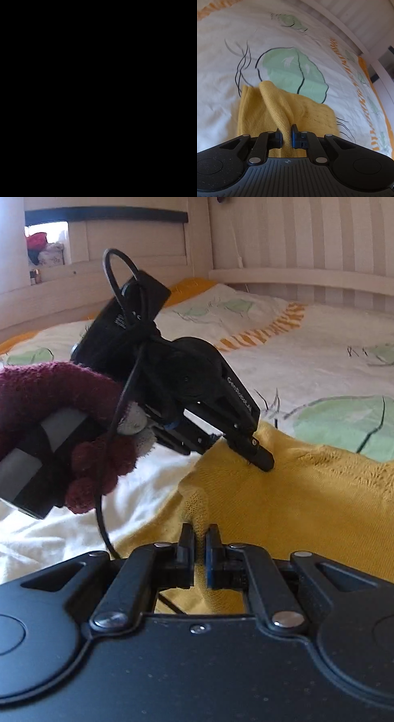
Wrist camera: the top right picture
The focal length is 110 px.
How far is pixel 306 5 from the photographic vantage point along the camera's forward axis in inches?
28.40

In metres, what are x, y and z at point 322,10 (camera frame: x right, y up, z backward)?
(0.246, 0.757, -0.731)

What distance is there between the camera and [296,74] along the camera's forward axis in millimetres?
317

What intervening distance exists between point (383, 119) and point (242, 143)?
92.3 centimetres

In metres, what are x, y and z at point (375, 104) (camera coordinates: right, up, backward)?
(0.610, -0.043, -0.699)

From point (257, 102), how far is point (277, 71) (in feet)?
0.400

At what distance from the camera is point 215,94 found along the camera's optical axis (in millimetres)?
153

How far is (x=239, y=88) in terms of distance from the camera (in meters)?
0.188

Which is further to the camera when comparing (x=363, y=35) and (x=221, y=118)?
(x=363, y=35)

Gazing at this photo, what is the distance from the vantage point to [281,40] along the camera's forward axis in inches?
15.33

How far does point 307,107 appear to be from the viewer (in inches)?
8.90

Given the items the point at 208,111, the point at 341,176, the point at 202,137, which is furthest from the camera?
the point at 208,111

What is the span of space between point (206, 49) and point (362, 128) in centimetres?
56.9

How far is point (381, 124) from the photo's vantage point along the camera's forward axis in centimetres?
60.5

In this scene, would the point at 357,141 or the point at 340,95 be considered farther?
the point at 340,95

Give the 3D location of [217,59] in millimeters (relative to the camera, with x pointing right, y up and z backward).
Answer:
(-164, 86, -188)

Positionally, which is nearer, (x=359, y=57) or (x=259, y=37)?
(x=259, y=37)

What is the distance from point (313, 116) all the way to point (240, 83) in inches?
6.02

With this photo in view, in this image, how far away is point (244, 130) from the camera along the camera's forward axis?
5.80 inches

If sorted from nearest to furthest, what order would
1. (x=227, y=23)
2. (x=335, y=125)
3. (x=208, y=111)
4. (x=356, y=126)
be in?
1. (x=208, y=111)
2. (x=335, y=125)
3. (x=227, y=23)
4. (x=356, y=126)

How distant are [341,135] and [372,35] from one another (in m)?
1.271

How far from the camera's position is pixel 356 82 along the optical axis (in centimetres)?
66.6

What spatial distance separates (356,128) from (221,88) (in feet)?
1.378
